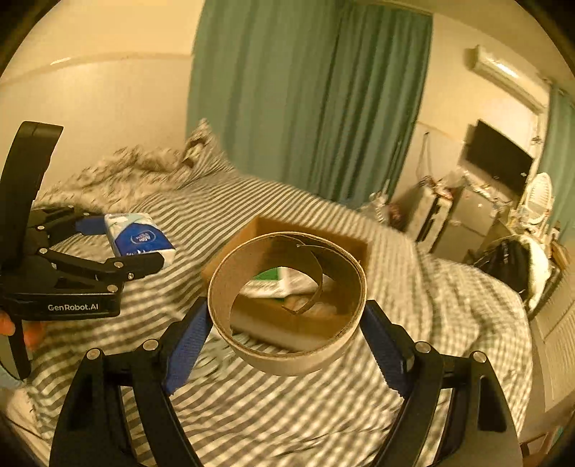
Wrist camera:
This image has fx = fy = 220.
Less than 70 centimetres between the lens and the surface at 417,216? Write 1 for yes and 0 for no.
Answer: 0
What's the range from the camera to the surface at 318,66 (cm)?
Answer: Close to 154.9 centimetres.
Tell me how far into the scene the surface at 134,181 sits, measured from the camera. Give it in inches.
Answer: I'd estimate 23.5 inches.
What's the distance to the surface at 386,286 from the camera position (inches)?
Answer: Its depth is about 17.5 inches.
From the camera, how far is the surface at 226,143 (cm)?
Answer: I'd say 115.3 centimetres.
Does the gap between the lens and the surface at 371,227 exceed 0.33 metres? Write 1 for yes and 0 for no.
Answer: 1
